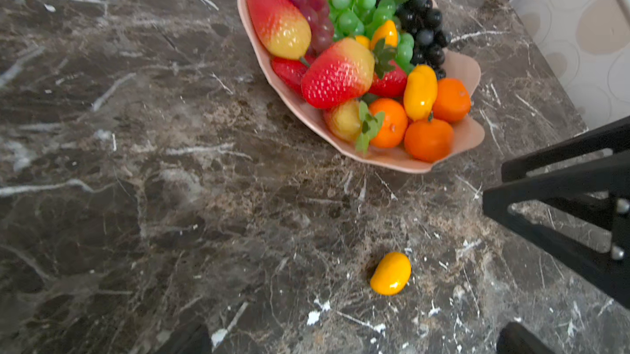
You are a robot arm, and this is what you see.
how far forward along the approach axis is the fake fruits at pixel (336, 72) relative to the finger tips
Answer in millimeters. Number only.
160
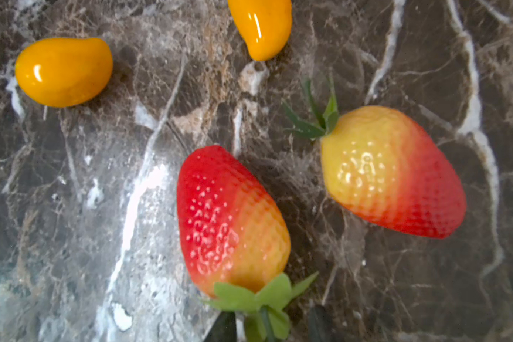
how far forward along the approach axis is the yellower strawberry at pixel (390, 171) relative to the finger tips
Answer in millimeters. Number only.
13
